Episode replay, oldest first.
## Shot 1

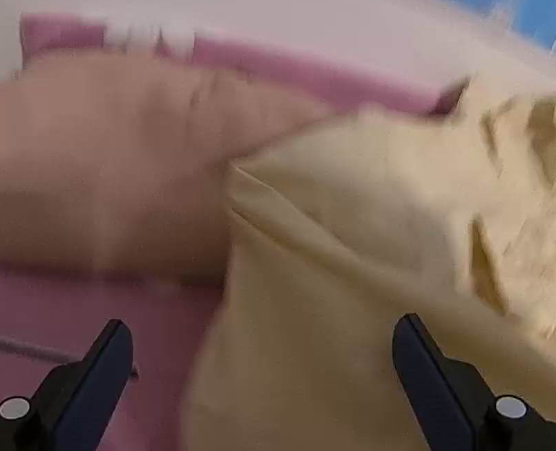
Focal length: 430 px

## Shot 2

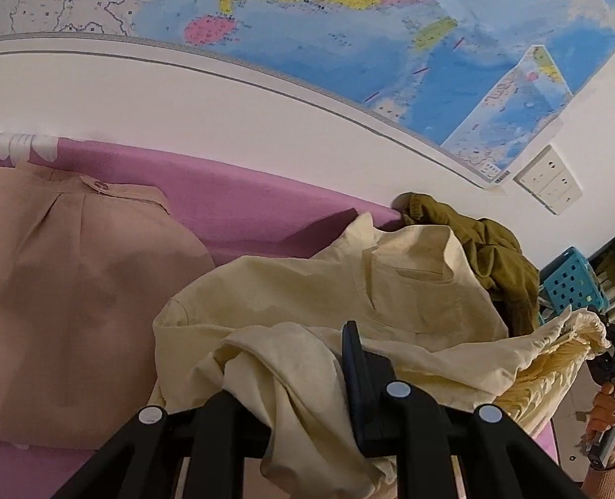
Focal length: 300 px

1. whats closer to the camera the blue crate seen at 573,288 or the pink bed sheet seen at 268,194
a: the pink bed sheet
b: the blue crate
a
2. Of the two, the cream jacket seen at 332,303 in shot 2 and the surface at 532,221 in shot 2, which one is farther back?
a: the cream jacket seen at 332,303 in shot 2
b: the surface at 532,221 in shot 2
b
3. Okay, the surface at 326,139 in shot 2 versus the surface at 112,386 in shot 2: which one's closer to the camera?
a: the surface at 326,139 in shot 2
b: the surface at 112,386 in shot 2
b
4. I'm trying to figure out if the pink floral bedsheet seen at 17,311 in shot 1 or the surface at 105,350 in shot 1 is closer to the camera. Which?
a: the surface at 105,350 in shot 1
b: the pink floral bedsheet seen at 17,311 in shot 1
a
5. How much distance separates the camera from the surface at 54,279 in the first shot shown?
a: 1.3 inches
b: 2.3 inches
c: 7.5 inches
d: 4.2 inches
c
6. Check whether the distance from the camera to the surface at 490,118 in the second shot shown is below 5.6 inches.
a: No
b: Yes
a
